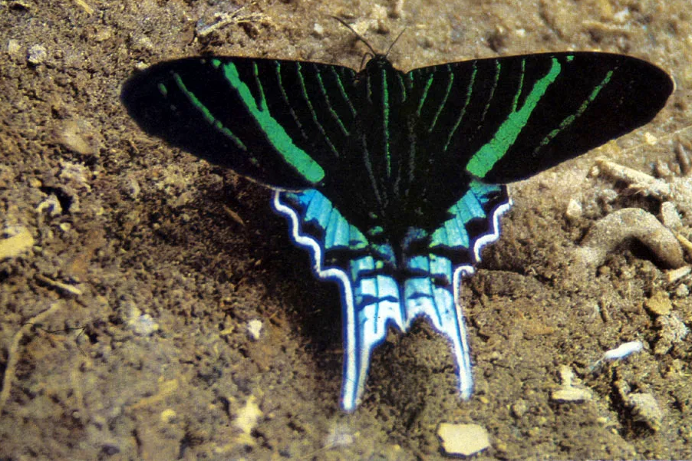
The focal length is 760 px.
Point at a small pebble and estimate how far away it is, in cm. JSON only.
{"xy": [624, 232], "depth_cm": 9.5}
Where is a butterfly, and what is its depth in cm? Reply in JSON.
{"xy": [397, 162], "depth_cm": 9.3}
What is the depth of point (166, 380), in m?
0.081
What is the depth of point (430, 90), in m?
0.094
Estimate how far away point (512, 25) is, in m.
0.112
